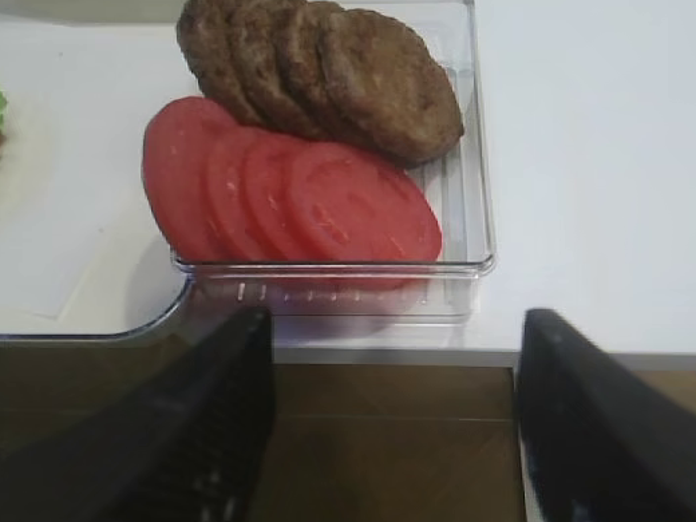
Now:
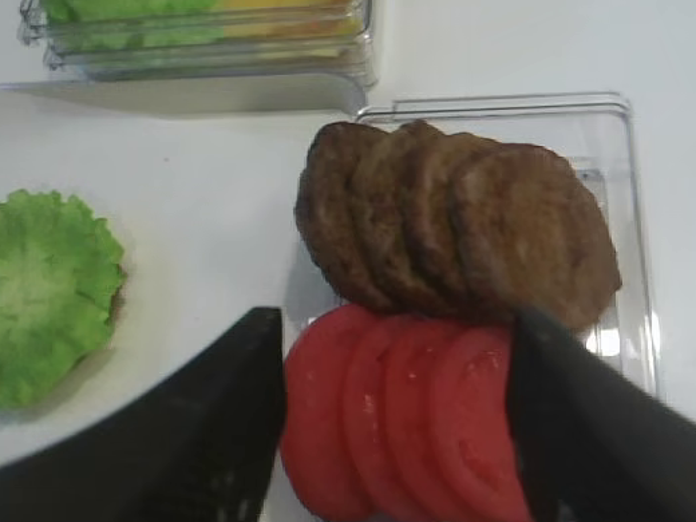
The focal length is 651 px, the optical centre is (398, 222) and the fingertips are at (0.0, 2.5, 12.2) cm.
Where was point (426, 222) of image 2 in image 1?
[295, 45]
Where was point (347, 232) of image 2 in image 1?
[223, 50]
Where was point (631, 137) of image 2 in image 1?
[472, 18]
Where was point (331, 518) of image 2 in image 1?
[190, 254]
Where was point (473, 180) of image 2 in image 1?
[337, 16]
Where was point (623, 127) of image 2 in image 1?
[466, 14]
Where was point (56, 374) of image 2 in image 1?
out of view
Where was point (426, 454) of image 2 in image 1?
[282, 213]
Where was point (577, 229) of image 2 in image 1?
[428, 85]
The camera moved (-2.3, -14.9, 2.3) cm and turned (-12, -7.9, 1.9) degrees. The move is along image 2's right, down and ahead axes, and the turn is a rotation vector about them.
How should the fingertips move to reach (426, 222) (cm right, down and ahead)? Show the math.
In image 1: (295, 45)
Lens distortion: small
Without the rotation = (295, 45) rotated by (12, 7.9, -1.9) degrees = (373, -107)
Disparity in y = -107 − 222 = -329 px
Pixels from centre = -107 − 222 = -329 px
Depth = (focal length × move down − pixels from centre × move ahead) / disparity = (651 × (-14.9) − (-329) × 2.3) / (-329) = (-9699.9 − (-756.7)) / (-329) = -8943.2 / (-329) = 27.2 cm
Right of the camera = (x − centre x) × depth / focal length = (426 − 398) × 27.2 / 651 = 1.2 cm
Down from the camera = (y − centre y) × depth / focal length = (222 − 222) × 27.2 / 651 = 0.0 cm
Offset = (right, down, depth) − fingertips = (1.2, 0.0, 27.2) − (0.0, 2.5, 12.2) = (1.2, -2.5, 15.0) cm
If I closed now, would that point be between the fingertips? no
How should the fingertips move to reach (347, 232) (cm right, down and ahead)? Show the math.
In image 1: (223, 50)
Lens distortion: small
Without the rotation = (223, 50) rotated by (12, 7.9, -1.9) degrees = (298, -94)
Disparity in y = -94 − 232 = -326 px
Pixels from centre = -94 − 222 = -316 px
Depth = (focal length × move down − pixels from centre × move ahead) / disparity = (651 × (-14.9) − (-316) × 2.3) / (-326) = (-9699.9 − (-726.8)) / (-326) = -8973.1 / (-326) = 27.5 cm
Right of the camera = (x − centre x) × depth / focal length = (347 − 398) × 27.5 / 651 = -2.2 cm
Down from the camera = (y − centre y) × depth / focal length = (232 − 222) × 27.5 / 651 = 0.4 cm
Offset = (right, down, depth) − fingertips = (-2.2, 0.4, 27.5) − (0.0, 2.5, 12.2) = (-2.2, -2.1, 15.3) cm
If I closed now, would that point be between the fingertips? no
